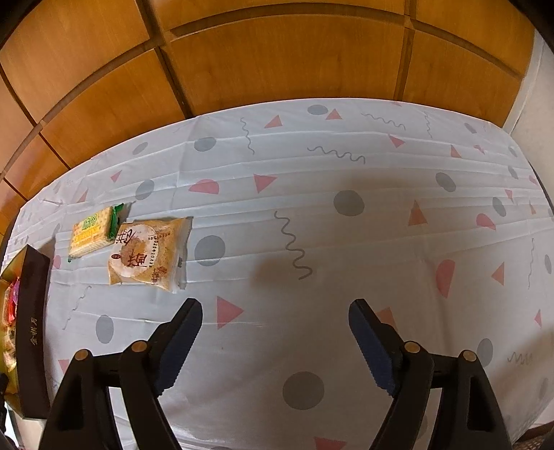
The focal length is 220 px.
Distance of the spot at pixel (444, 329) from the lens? 13.2 centimetres
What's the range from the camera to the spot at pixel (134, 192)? 24.6 centimetres
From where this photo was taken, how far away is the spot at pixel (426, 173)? 21.8 centimetres
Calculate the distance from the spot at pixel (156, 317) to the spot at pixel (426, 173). 32.4 centimetres
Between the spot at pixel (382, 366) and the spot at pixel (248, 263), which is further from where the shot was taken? the spot at pixel (248, 263)
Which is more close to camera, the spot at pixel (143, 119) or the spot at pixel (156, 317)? the spot at pixel (156, 317)
